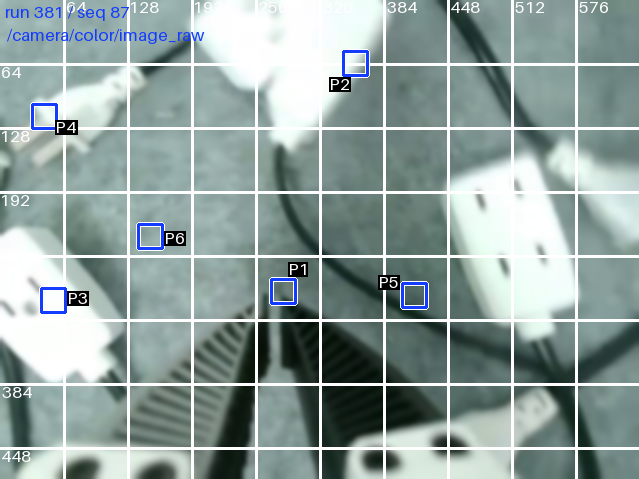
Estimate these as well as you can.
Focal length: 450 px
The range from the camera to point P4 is 162 millimeters.
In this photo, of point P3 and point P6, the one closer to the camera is point P3.
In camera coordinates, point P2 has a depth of 149 millimeters.
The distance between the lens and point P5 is 163 millimeters.
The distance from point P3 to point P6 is 40 millimeters.
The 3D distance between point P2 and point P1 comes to 83 millimeters.
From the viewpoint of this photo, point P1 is 167 millimeters away.
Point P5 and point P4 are 147 millimeters apart.
